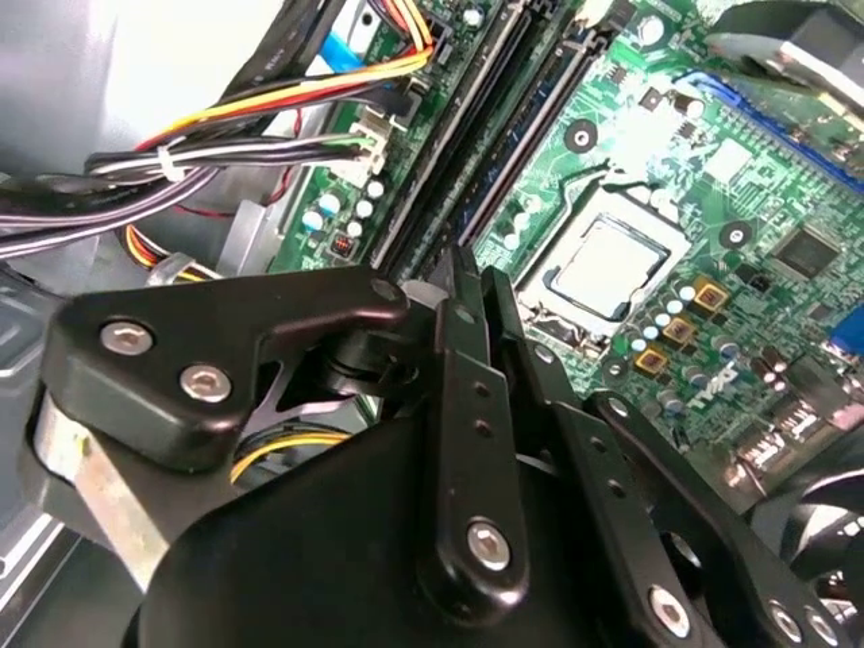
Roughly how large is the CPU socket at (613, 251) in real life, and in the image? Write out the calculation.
Actual size ≈ 5.8 cm
Endpoints: (560, 323), (647, 206)
Size in the image = √((647 − 560)² + (323 − 206)²) = 146 px
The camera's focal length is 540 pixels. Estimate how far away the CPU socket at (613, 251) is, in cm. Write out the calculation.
Distance = focal length × actual size ÷ size in the image = 540 × 5.8 ÷ 146 = 21.5 cm
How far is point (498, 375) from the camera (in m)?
0.10
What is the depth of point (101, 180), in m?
0.15
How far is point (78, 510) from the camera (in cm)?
8.0
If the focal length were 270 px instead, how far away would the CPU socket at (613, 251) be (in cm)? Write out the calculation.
Distance = focal length × actual size ÷ size in the image = 270 × 5.8 ÷ 146 = 10.7 cm
